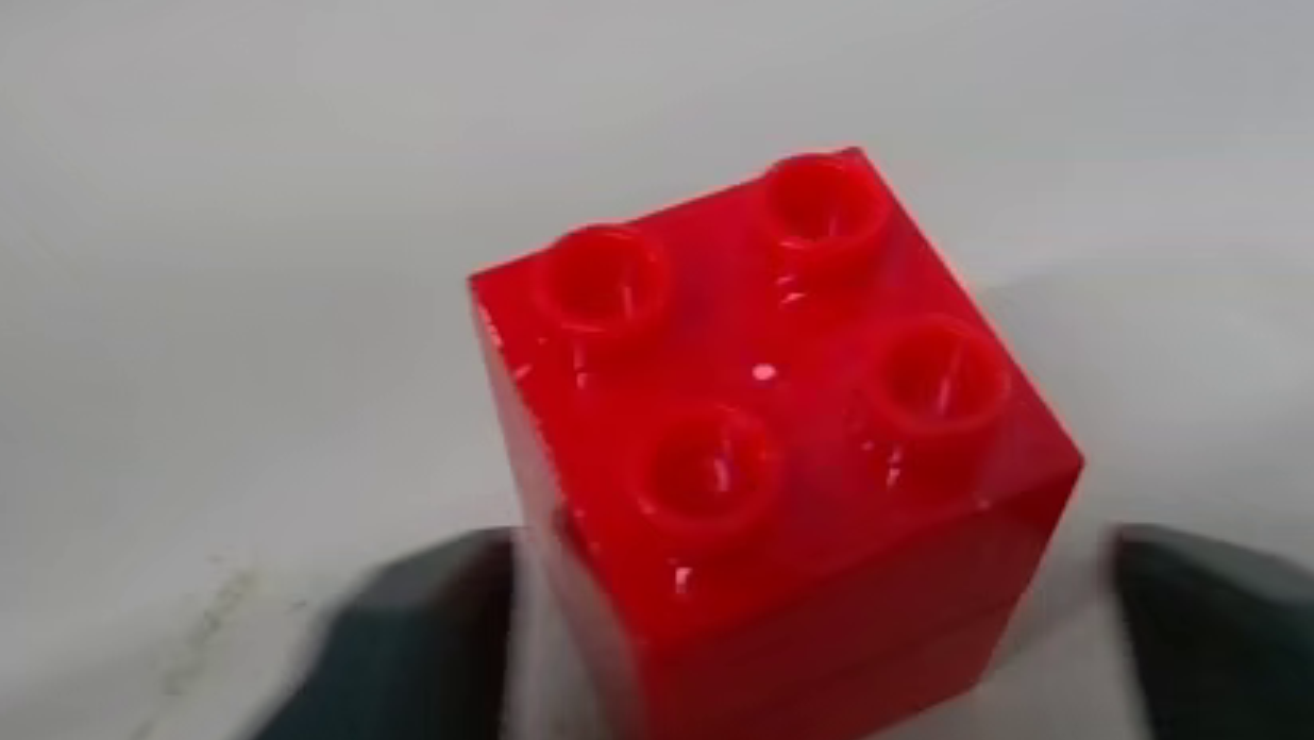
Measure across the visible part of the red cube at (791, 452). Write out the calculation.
Physical size ≈ 4.5 cm
Endpoints: (687, 201), (902, 720)
Size in the image = √((902 - 687)² + (720 - 201)²) = 562 px
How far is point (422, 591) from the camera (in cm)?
8.9
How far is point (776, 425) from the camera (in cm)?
8.6
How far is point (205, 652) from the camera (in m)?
0.110
